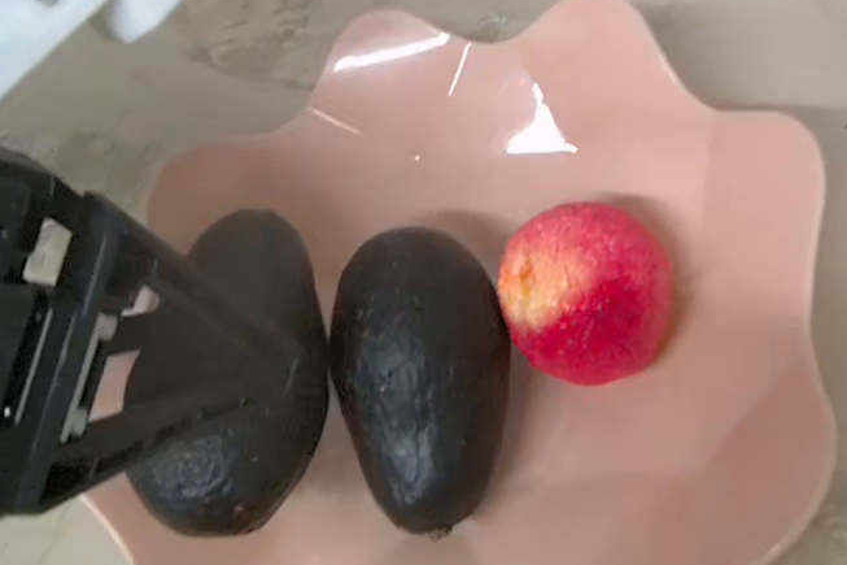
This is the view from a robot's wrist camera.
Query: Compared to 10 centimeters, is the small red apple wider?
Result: No.
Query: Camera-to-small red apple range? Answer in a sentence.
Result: The distance from the camera to the small red apple is 29 centimeters.
